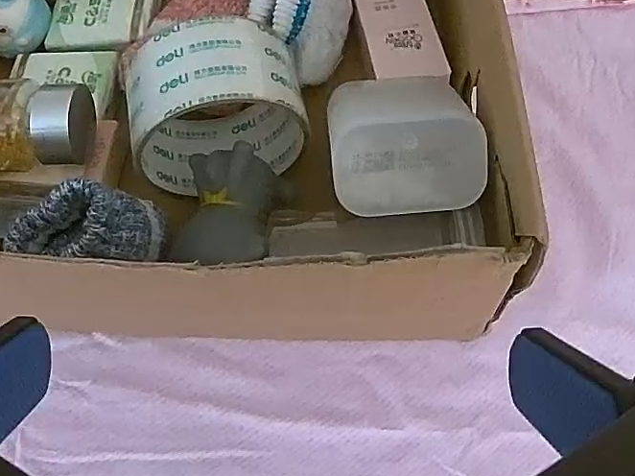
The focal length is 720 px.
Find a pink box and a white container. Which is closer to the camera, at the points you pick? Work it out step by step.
Pink box: at (398, 24), depth ~ 36.6 cm
White container: at (408, 149), depth ~ 27.5 cm
Comparison: 27.5 < 36.6
Closer: white container
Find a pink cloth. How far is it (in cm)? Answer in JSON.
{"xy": [623, 130], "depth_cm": 35.8}
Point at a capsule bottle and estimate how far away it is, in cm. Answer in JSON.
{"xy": [0, 125], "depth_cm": 30.8}
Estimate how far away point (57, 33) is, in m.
0.39
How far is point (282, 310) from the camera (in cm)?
26.6
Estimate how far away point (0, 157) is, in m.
0.32
